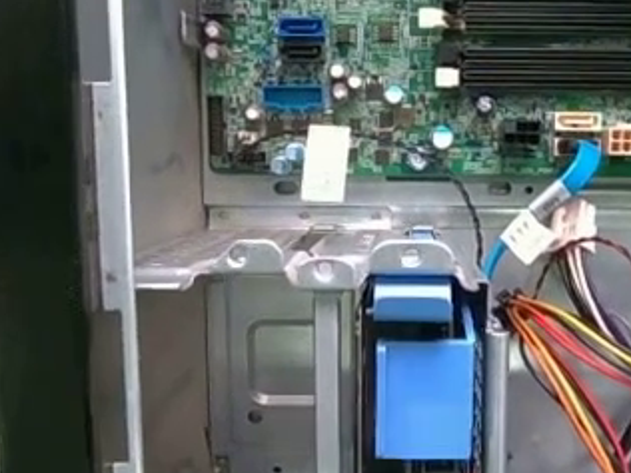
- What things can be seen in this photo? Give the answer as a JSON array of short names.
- ["circuit board", "metal case", "blue plastic bracket", "coloured wires", "blue cable", "white labels", "memory slots"]
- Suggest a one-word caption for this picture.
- Computer
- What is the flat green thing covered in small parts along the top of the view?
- a circuit board
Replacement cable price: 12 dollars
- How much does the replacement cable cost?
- 12 dollars
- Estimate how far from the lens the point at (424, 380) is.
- 16.7 centimetres.
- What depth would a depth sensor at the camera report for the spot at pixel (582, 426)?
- 24.7 centimetres.
